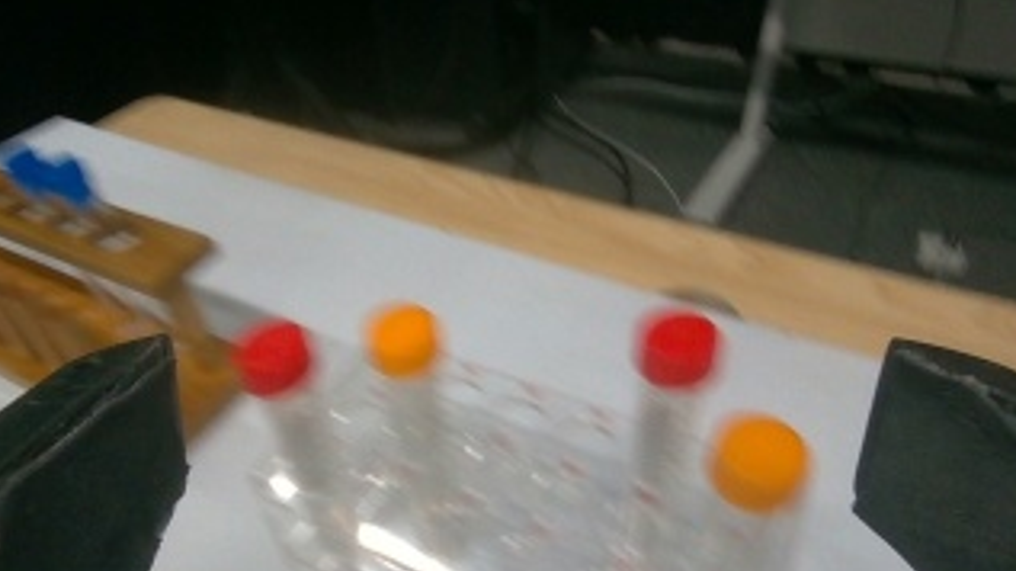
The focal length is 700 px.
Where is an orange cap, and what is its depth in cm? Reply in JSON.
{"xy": [761, 460], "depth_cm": 15.4}
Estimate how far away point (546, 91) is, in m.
1.703
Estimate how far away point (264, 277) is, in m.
0.418
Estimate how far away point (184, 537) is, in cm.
29.0
